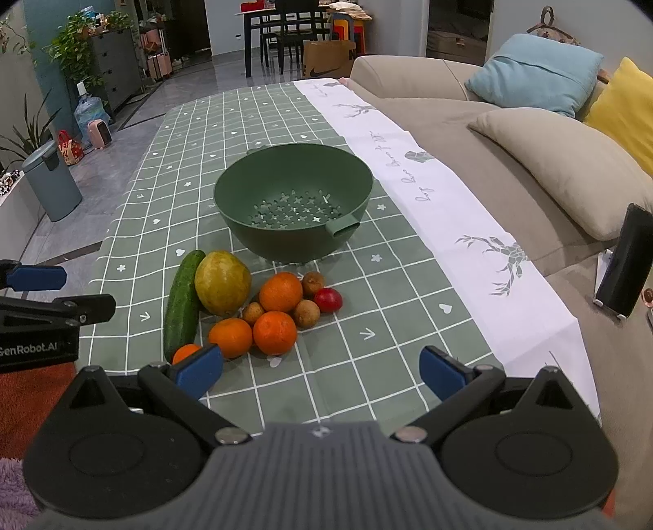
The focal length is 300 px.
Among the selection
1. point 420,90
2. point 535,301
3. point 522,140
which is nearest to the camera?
point 535,301

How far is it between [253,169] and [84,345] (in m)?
0.336

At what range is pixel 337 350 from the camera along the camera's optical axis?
0.300 m

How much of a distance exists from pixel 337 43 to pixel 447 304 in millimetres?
2626

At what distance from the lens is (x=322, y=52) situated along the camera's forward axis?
2072 millimetres

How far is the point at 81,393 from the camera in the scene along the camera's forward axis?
0.203ft

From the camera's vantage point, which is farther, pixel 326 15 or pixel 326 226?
pixel 326 15

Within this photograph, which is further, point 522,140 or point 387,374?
point 522,140

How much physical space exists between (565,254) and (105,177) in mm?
2077

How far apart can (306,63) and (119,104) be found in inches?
76.81

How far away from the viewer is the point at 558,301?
32.3 centimetres

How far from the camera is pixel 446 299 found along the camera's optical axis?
0.337 meters

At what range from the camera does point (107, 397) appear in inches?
2.37

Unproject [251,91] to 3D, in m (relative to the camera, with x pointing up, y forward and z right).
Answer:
(0.619, 0.881, -0.241)

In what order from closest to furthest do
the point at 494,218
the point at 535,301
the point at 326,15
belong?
1. the point at 535,301
2. the point at 494,218
3. the point at 326,15

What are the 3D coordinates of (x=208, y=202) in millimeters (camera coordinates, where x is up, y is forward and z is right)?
(119, 469, -187)

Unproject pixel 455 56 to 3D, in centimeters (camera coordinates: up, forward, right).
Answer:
(247.2, 257.0, 150.4)

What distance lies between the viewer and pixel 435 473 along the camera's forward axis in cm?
4.3

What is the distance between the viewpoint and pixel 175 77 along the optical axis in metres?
3.196

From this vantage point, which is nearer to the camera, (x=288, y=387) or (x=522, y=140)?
(x=288, y=387)

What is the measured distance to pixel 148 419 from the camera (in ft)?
0.181

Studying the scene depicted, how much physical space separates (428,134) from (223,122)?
518 millimetres

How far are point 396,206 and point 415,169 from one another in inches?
4.94
